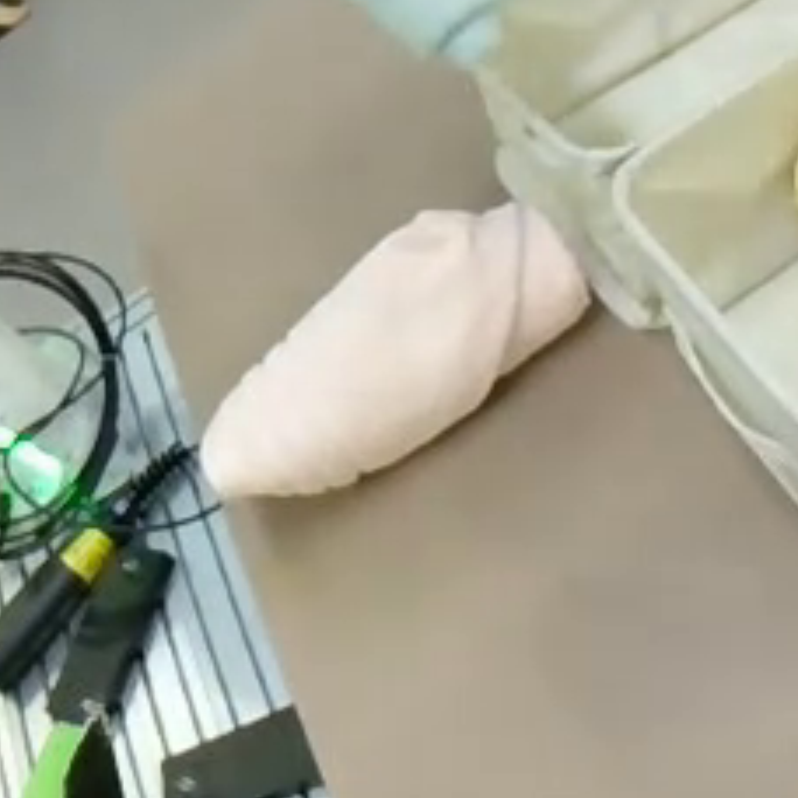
Operator: Before I pick it up, is the pale pink roll at pixel (460, 299) wider than 42 mm?
A: Yes B: No
Robot: A
Operator: how long is the pale pink roll at pixel (460, 299)
A: 67 mm B: 125 mm C: 234 mm
Robot: C
Operator: How far from the camera would you say the pale pink roll at pixel (460, 299) is?
A: 459 mm B: 701 mm
Robot: B
